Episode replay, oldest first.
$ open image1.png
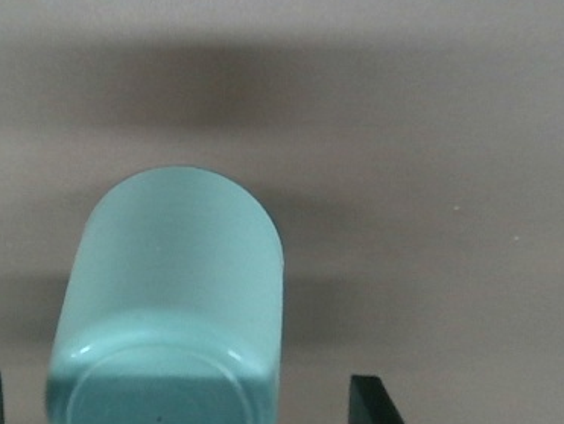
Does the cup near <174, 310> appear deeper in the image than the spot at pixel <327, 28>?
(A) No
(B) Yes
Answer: (A) No
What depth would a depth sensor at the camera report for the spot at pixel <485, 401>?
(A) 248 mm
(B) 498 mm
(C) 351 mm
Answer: (A) 248 mm
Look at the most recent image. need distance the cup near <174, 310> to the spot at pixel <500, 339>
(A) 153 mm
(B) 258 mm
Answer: (A) 153 mm
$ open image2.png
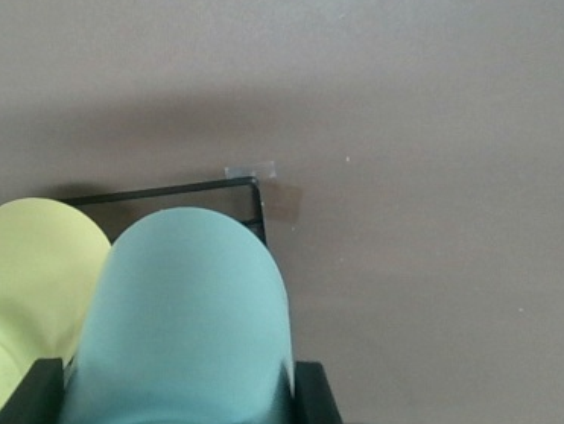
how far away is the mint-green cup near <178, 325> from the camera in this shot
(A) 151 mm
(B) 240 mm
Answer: (A) 151 mm
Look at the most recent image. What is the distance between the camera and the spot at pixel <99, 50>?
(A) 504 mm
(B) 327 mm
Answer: (B) 327 mm
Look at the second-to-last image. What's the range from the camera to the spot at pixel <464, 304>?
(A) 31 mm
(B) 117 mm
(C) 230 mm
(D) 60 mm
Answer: (C) 230 mm
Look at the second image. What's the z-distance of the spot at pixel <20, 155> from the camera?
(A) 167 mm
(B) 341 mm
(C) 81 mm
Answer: (B) 341 mm
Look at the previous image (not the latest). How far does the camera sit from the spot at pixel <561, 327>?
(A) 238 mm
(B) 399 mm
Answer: (A) 238 mm
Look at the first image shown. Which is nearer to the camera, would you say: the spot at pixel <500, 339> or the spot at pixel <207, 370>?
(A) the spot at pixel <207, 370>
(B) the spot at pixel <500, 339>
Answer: (A) the spot at pixel <207, 370>
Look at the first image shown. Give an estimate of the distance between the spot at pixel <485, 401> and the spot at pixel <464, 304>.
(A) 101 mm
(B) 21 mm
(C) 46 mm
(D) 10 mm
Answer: (C) 46 mm
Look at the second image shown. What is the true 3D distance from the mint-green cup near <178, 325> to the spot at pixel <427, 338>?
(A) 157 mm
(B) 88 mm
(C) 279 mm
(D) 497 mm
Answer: (C) 279 mm
